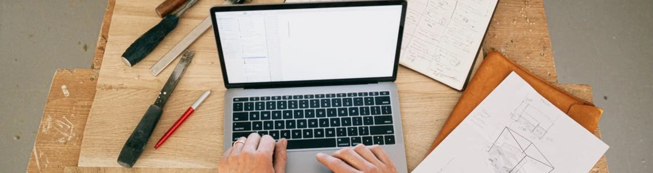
- How far back from the lens is the laptop keyboard?
- About 112.5 cm.
- Is the separation between the brown leather folder and the camera under 57 cm? Reply YES or NO.
- NO
- What is the distance between the wood chisel at [151, 115] and the red pen at [182, 119], measured point to point?
- I'd say 5.2 cm.
- Where along the depth axis is the wood chisel at [151, 115], counting from the camera?
- Roughly 111.3 cm from the viewpoint.
- In this picture, how far from the camera is the red pen?
- Roughly 112.5 cm from the viewpoint.
